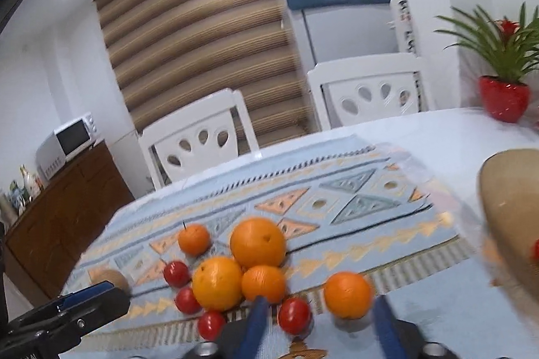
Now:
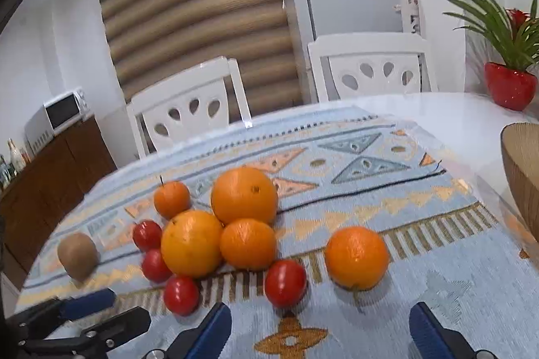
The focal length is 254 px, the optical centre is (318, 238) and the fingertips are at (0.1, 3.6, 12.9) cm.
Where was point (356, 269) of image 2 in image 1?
[345, 306]
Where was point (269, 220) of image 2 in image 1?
[279, 263]
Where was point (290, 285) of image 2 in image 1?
[297, 317]
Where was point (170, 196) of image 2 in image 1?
[193, 239]
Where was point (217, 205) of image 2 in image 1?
[236, 253]
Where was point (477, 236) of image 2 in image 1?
[453, 268]
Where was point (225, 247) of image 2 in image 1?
[245, 288]
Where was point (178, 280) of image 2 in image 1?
[209, 314]
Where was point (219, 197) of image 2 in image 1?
[238, 246]
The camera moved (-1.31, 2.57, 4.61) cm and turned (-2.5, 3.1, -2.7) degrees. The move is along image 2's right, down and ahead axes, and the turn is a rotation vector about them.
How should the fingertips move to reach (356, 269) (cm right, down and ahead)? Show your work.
Same point in image 1: (345, 306)
Lens distortion: small
With the camera's turn undone = (345, 306) rotated by (2.5, -3.1, 2.7) degrees = (328, 295)
Disparity in x = 328 - 356 = -28 px
Pixels from centre = 328 - 318 = 10 px
Depth = (focal length · move right - pixels from centre · move ahead) / disparity = (254 · (-1.31) - 10 · 4.61) / (-28) = (-332.74 - 46.1) / (-28) = -378.84 / (-28) = 13.5 cm
Right of the camera = (x - centre x) · depth / focal length = (356 - 318) · 13.5 / 254 = 2.0 cm
Down from the camera = (y - centre y) · depth / focal length = (269 - 238) · 13.5 / 254 = 1.6 cm
From the fingertips = (right, down, depth) - fingertips = (2.0, 1.6, 13.5) - (0.1, 3.6, 12.9) = (1.9, -2.0, 0.6) cm
Between the fingers? maybe
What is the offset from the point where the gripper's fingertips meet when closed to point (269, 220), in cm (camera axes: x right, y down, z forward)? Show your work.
Same point in image 1: (279, 263)
Lens distortion: small
With the camera's turn undone = (279, 263) rotated by (2.5, -3.1, 2.7) degrees = (264, 250)
Disparity in y = 250 - 220 = 30 px
Pixels from centre = 250 - 238 = 12 px
Depth = (focal length · move down - pixels from centre · move ahead) / disparity = (254 · 2.57 - 12 · 4.61) / 30 = (652.78 - 55.32) / 30 = 597.46 / 30 = 19.9 cm
Right of the camera = (x - centre x) · depth / focal length = (269 - 318) · 19.9 / 254 = -3.8 cm
Down from the camera = (y - centre y) · depth / focal length = (220 - 238) · 19.9 / 254 = -1.4 cm
From the fingertips = (right, down, depth) - fingertips = (-3.8, -1.4, 19.9) - (0.1, 3.6, 12.9) = (-3.9, -5.0, 7.0) cm
Between the fingers? no
